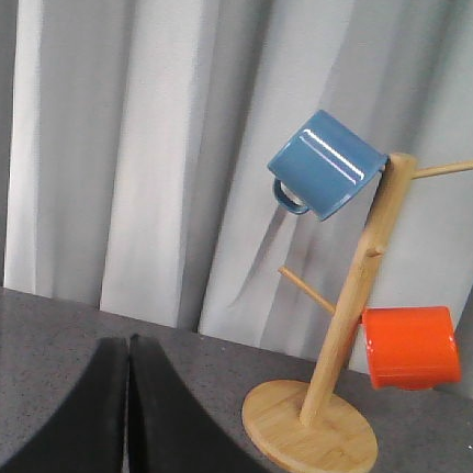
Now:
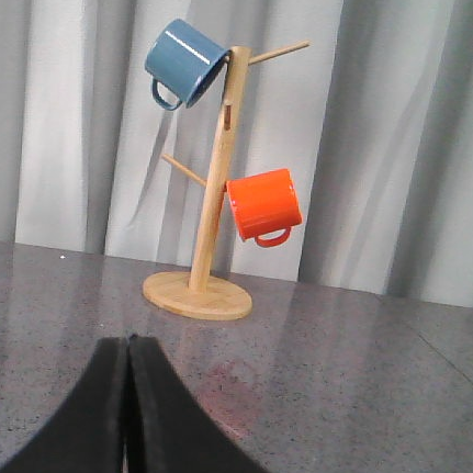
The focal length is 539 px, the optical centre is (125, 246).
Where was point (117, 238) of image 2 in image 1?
[215, 317]
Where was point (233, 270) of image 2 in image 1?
[353, 366]
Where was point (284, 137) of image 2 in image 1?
[441, 230]
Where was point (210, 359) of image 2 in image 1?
out of view
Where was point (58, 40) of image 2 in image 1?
[159, 98]
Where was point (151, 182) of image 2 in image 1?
[261, 265]
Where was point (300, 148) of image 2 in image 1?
[461, 245]
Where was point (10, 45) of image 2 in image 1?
[102, 97]
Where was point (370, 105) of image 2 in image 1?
out of view
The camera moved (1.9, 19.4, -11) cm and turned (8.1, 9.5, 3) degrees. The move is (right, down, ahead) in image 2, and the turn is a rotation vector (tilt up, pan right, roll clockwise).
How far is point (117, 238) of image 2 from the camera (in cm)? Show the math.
Same point in image 1: (215, 317)
Lens distortion: small
With the camera's turn undone = (215, 317) rotated by (-8.1, -9.5, -3) degrees = (132, 392)
Parallax in y = 392 − 238 = 154 px
Pixels from centre = 392 − 246 = 146 px
Depth = (focal length × move down − pixels from centre × move ahead) ÷ parallax = (539 × 19.4 − 146 × (-11)) ÷ 154 = (10456.6 − (-1606)) ÷ 154 = 12062.6 ÷ 154 = 78.3 cm
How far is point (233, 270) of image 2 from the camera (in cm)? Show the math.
Same point in image 1: (353, 366)
Lens distortion: small
With the camera's turn undone = (353, 366) rotated by (-8.1, -9.5, -3) degrees = (268, 430)
Parallax in y = 430 − 270 = 160 px
Pixels from centre = 430 − 246 = 184 px
Depth = (focal length × move down − pixels from centre × move ahead) ÷ parallax = (539 × 19.4 − 184 × (-11)) ÷ 160 = (10456.6 − (-2024)) ÷ 160 = 12480.6 ÷ 160 = 78.0 cm
